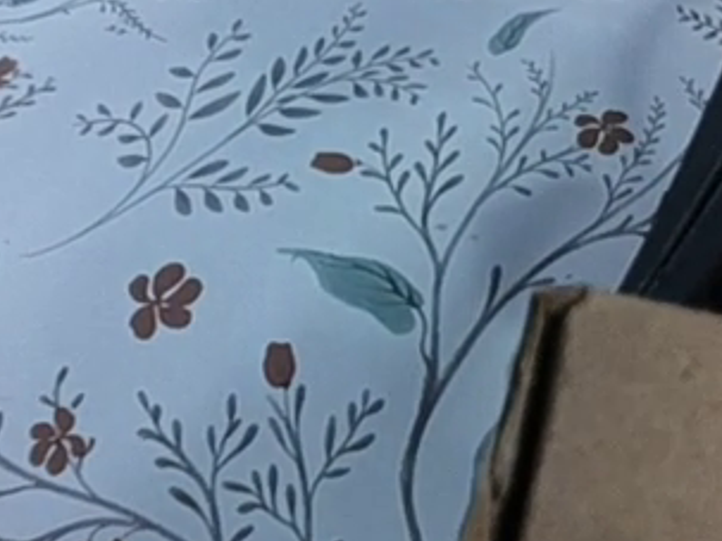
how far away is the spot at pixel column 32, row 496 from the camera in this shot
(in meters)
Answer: Around 0.144 m.
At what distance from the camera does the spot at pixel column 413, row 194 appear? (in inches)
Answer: Around 6.8 in.
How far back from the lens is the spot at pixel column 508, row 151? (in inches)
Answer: Around 7.0 in.
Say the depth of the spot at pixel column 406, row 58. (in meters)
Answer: Around 0.196 m.
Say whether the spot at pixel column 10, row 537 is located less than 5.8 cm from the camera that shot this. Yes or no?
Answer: No.
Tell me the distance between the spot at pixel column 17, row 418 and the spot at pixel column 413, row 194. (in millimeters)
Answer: Around 95 mm.
